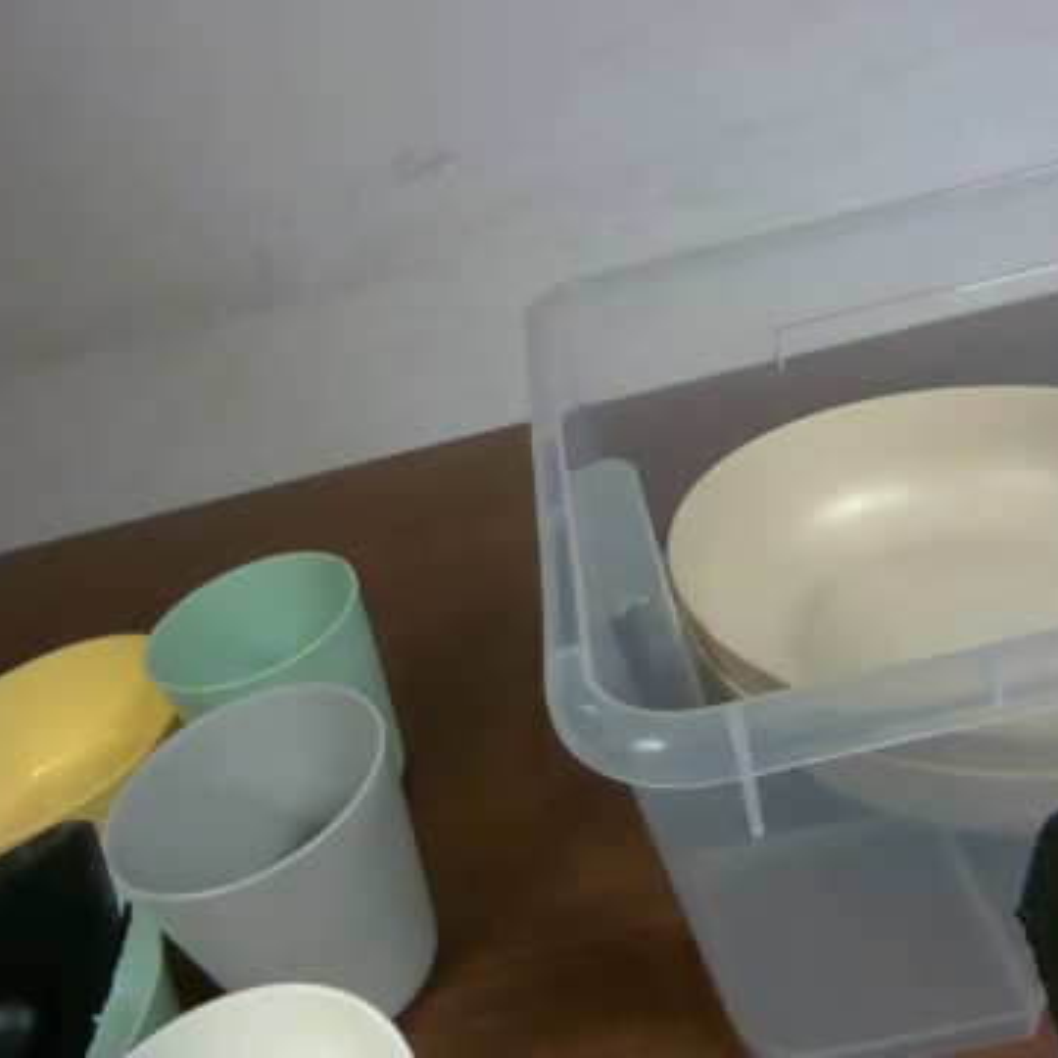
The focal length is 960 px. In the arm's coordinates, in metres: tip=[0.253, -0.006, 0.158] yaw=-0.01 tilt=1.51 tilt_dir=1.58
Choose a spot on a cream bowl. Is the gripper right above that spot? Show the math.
Cream bowl: at (1021, 559)
Spot straight below the gripper: below the picture
Gap right in the picture ≈ 0.135 m
Gap up in the picture ≈ 0.234 m
Picture right, in the arm's axes = (cos(yaw), sin(yaw)) = (cos(-0.01), sin(-0.01)) = (1.000, -0.010)
Picture up, in the arm's axes = (-sin(yaw), cos(yaw)) = (0.010, 1.000)
Move = gap right * picture right + gap up * picture up = 0.135 * (1.000, -0.010) + 0.234 * (0.010, 1.000) = (0.137, 0.233) m
New position = tip + move = (0.253, -0.006) + (0.137, 0.233) = (0.390, 0.227) m
Distance to move = sqrt(0.137^2 + 0.233^2) = 0.270 m
Lined up (within 0.02 m)? 0.270 >= 0.02, so no
